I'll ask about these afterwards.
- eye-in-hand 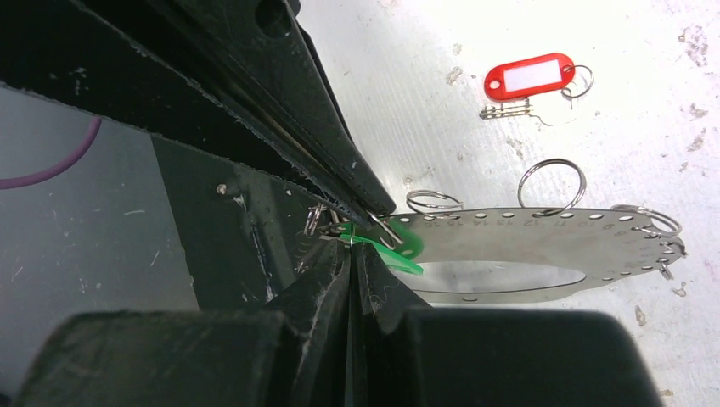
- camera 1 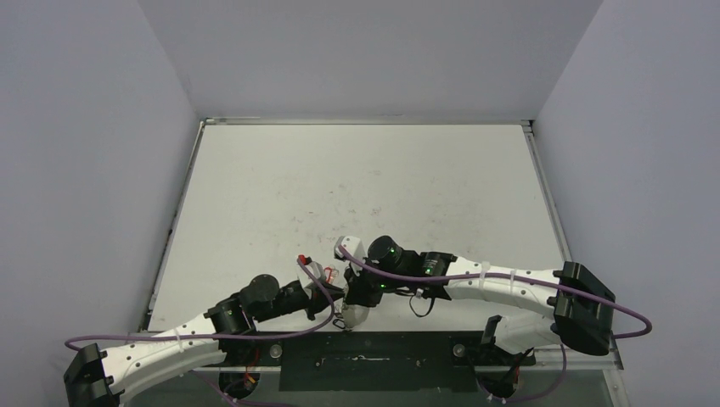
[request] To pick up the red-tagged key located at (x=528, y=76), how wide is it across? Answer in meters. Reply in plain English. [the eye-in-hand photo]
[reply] In reality, the red-tagged key located at (x=528, y=76) is 0.022 m wide.
